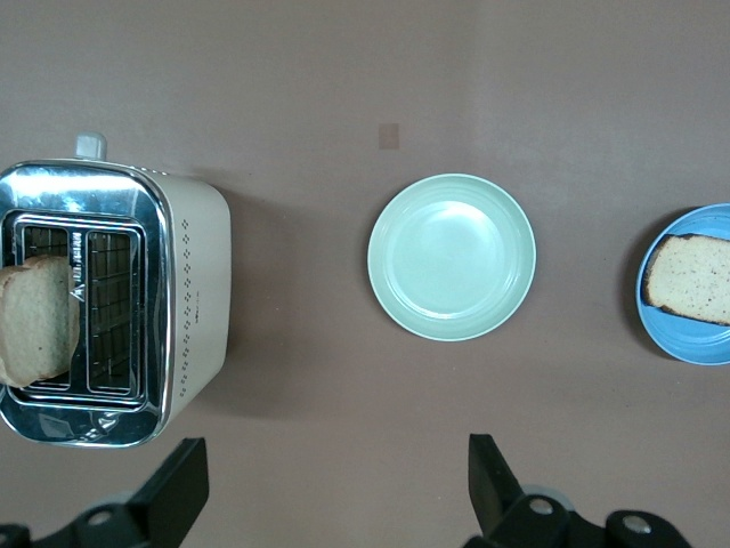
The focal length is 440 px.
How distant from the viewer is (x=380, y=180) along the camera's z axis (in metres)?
0.534

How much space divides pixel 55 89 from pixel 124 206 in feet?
0.945

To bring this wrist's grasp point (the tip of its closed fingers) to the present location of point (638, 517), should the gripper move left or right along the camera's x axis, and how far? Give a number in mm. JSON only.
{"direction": "right", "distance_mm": 70}

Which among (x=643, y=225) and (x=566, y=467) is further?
(x=566, y=467)

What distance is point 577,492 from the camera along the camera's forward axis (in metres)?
0.590

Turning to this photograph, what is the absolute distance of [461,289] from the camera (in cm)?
54.5

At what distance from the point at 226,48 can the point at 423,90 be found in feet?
0.774

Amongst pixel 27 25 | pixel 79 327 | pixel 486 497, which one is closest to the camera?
pixel 486 497

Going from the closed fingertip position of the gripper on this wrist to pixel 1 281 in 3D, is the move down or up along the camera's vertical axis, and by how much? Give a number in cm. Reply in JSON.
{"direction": "up", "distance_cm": 6.0}

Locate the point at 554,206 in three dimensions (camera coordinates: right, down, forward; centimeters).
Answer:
(22.8, -8.9, 53.9)

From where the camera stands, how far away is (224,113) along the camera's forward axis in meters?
0.522

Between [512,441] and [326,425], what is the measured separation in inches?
9.66

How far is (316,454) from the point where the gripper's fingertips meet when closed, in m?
0.454

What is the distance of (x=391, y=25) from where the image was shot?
51.0 cm

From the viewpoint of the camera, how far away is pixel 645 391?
57.0cm

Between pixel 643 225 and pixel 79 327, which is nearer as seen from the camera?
pixel 79 327

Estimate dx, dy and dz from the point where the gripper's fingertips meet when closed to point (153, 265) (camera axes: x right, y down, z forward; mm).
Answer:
(-169, -73, 202)

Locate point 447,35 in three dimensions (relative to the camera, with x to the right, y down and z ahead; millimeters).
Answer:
(92, -283, 512)

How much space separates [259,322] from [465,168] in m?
0.318

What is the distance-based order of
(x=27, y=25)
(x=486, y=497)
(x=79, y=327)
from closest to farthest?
(x=486, y=497) → (x=79, y=327) → (x=27, y=25)

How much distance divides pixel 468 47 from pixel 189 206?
1.192 ft

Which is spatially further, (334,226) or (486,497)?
(334,226)

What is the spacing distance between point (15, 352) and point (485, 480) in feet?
1.233

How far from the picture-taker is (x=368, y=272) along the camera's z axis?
52.7 cm

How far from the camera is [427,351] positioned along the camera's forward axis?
0.563 metres

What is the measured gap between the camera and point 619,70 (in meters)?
0.518

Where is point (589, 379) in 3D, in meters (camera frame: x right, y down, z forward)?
(0.285, 0.130, 0.568)
